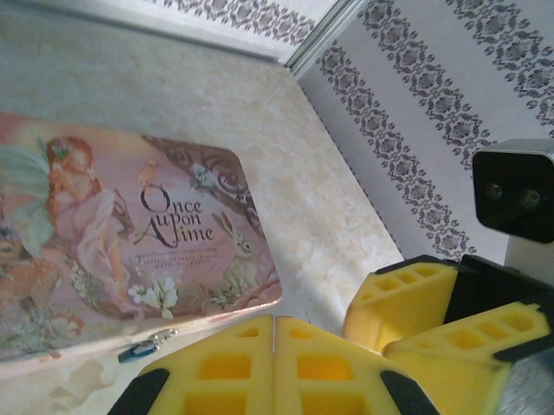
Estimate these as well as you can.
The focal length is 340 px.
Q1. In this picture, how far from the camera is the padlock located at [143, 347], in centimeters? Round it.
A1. I'd estimate 27 cm.

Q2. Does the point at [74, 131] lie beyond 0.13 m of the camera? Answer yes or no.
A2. Yes

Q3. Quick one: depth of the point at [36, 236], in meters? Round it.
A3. The point at [36, 236] sits about 0.22 m away.

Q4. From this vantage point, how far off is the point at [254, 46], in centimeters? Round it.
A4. It's 73 cm away.

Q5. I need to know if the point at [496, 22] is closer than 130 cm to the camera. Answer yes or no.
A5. Yes

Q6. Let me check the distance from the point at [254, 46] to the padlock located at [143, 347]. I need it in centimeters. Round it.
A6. It comes to 66 cm.

